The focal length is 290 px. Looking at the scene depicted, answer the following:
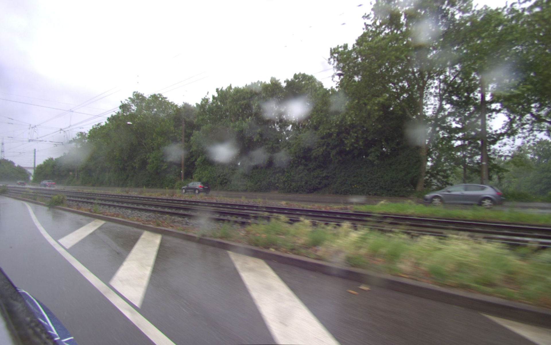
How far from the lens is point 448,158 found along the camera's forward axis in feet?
93.4

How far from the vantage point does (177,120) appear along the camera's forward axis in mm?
51889

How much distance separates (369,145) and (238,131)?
615 inches

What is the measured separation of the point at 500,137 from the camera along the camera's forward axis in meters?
22.6

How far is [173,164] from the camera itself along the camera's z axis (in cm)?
4828

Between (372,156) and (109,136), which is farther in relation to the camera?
(109,136)

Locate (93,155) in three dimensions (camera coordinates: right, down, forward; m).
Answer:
(-41.14, -3.53, 66.28)

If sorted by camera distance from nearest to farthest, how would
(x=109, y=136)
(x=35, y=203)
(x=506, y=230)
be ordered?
(x=506, y=230)
(x=35, y=203)
(x=109, y=136)

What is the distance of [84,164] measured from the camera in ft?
242

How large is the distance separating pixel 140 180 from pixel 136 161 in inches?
146

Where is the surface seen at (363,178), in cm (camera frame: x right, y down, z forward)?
(884, 62, 2737)

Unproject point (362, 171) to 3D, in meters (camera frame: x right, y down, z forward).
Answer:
(8.76, 0.03, 27.62)

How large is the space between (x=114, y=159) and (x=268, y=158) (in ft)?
153

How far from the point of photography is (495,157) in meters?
25.5

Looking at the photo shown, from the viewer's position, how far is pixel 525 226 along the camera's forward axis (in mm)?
8553

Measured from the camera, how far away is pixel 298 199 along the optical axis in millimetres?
28163

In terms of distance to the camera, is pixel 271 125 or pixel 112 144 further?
pixel 112 144

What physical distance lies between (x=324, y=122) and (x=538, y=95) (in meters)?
15.6

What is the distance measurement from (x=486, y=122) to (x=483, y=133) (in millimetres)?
908

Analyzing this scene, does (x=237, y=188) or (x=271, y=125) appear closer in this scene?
(x=237, y=188)

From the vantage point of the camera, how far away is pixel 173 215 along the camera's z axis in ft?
37.5

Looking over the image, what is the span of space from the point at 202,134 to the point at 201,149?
341 centimetres

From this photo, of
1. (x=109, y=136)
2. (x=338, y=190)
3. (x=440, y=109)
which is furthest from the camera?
(x=109, y=136)
